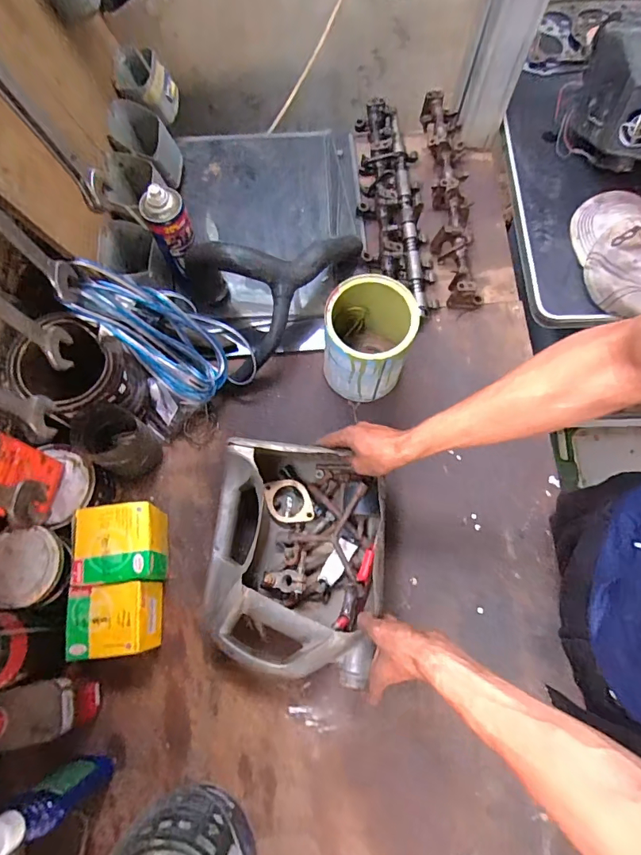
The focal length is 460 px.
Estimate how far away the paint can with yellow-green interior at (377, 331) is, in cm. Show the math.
Opposite edges: (370, 273), (370, 402)
True span ≈ 20.0 cm
Apparent span = 402 - 273 = 129 px
Depth = focal length × true span / apparent span = 460 × 20.0 / 129 = 71.3 cm
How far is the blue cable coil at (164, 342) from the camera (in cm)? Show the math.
Opposite edges: (59, 262), (223, 385)
True span ≈ 32.5 cm
Apparent span = √((223 - 59)² + (385 - 262)²) = 205 px
Depth = focal length × true span / apparent span = 460 × 32.5 / 205 = 72.9 cm
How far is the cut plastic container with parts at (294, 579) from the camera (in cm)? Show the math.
Opposite edges: (294, 444), (294, 680)
True span ≈ 32.4 cm
Apparent span = 680 - 444 = 236 px
Depth = focal length × true span / apparent span = 460 × 32.4 / 236 = 63.2 cm
